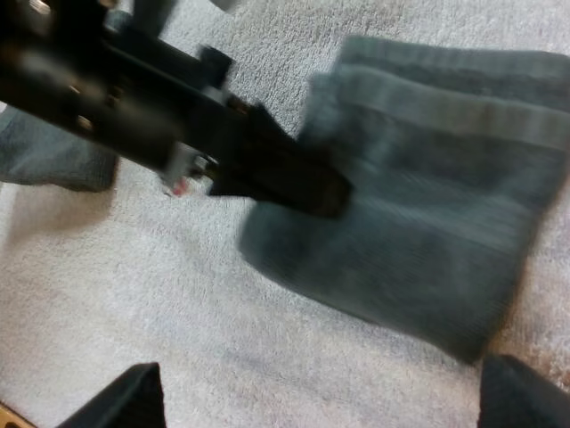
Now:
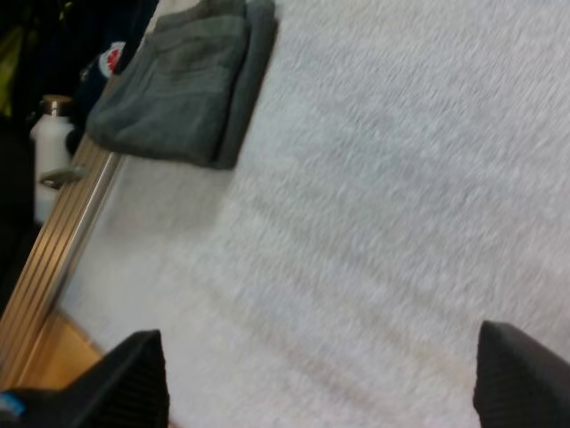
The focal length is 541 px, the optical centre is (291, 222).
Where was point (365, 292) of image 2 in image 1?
[262, 291]
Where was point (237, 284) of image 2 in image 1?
[135, 305]
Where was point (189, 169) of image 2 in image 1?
[70, 193]
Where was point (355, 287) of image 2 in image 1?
[252, 288]
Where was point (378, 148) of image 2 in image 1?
hidden
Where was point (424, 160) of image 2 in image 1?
hidden
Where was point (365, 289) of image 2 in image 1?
[262, 289]
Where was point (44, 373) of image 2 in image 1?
out of view
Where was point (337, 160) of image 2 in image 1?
hidden
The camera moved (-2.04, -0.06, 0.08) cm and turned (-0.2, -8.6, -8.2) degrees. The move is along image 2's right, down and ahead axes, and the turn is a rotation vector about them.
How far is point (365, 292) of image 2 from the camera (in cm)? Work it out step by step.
In image 1: (262, 291)
Lens distortion: small
With the camera's turn undone = (262, 291) rotated by (0.2, 8.6, 8.2) degrees = (334, 290)
Parallax in x = 334 − 365 = -31 px
Pixels from centre = 334 − 291 = 43 px
Depth = (focal length × move right − pixels from centre × move ahead) / parallax = (541 × (-2.04) − 43 × 0.08) / (-31) = (-1103.64 − 3.44) / (-31) = -1107.08 / (-31) = 35.7 cm
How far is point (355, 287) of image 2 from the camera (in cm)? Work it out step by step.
In image 1: (252, 288)
Lens distortion: small
With the camera's turn undone = (252, 288) rotated by (0.2, 8.6, 8.2) degrees = (324, 286)
Parallax in x = 324 − 355 = -31 px
Pixels from centre = 324 − 291 = 33 px
Depth = (focal length × move right − pixels from centre × move ahead) / parallax = (541 × (-2.04) − 33 × 0.08) / (-31) = (-1103.64 − 2.64) / (-31) = -1106.28 / (-31) = 35.7 cm
